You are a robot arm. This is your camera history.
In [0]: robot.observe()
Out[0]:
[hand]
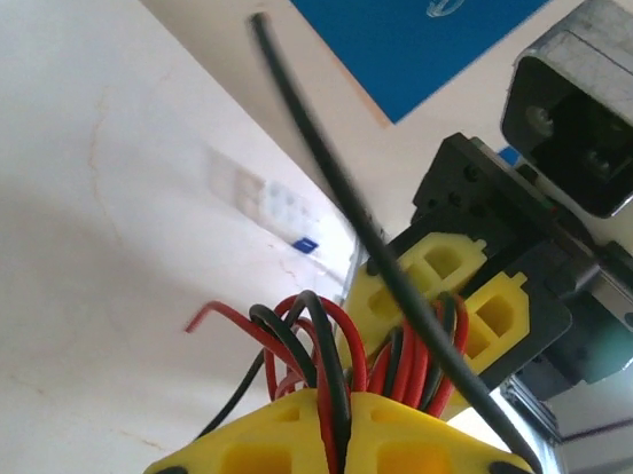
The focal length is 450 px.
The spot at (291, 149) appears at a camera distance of 70cm.
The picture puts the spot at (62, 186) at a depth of 35cm.
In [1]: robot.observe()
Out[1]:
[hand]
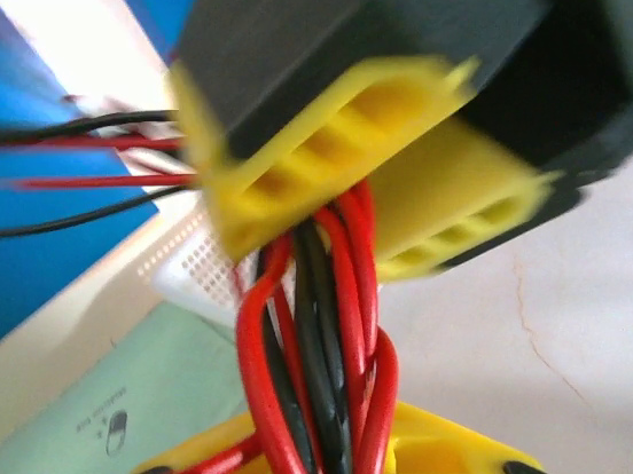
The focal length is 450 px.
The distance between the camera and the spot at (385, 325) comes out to 47cm.
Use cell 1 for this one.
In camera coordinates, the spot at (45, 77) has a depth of 52cm.
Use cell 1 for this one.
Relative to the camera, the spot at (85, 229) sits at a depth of 58cm.
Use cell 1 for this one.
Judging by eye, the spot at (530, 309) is 41cm from the camera.
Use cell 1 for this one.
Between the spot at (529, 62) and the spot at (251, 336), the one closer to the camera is the spot at (251, 336).
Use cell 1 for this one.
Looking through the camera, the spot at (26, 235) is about 54cm away.
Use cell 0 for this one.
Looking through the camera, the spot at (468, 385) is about 10cm away.
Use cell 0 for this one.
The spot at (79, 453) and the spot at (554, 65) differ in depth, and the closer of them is the spot at (554, 65).
